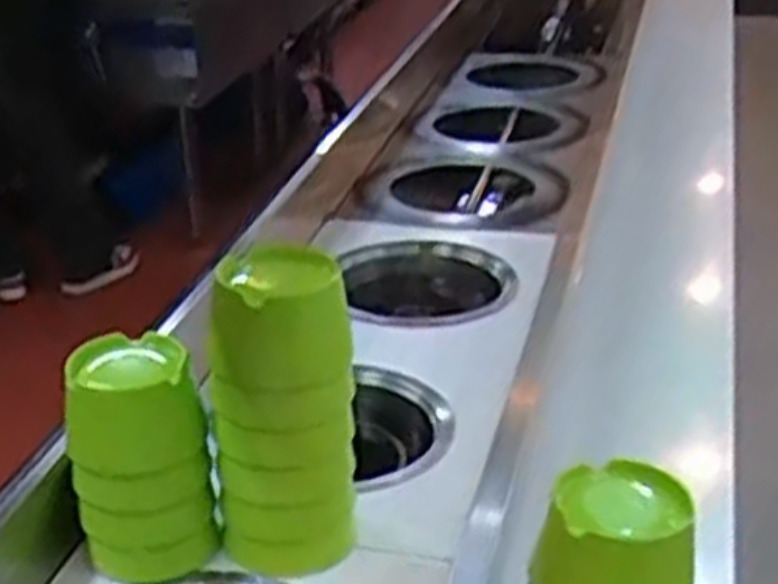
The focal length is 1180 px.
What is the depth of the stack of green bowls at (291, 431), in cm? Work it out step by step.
Endpoints: (279, 244), (283, 578)
Real span ≈ 25.8 cm
Span in the image = √((283 − 279)² + (578 − 244)²) = 334 px
Depth = focal length × real span / span in the image = 1180 × 25.8 / 334 = 91.1 cm
